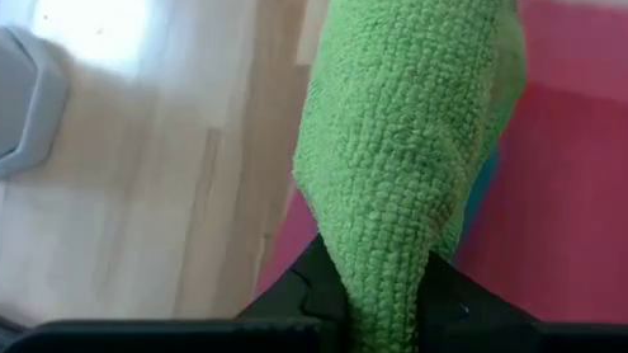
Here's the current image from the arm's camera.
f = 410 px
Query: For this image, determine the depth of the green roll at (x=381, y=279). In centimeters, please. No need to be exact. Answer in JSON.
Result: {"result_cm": 7}
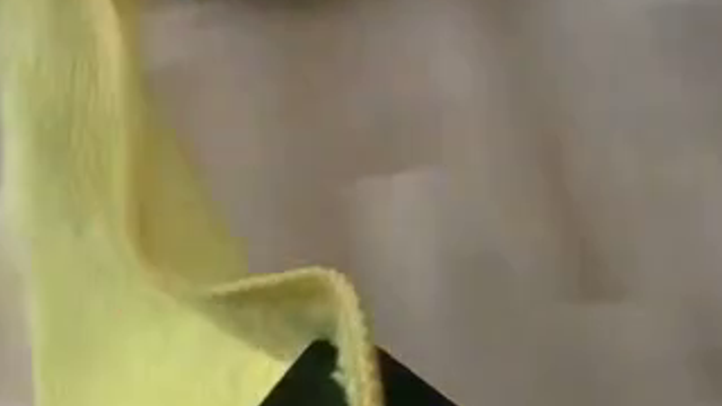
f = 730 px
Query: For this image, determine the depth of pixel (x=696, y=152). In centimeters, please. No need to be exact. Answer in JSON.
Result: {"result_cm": 45}
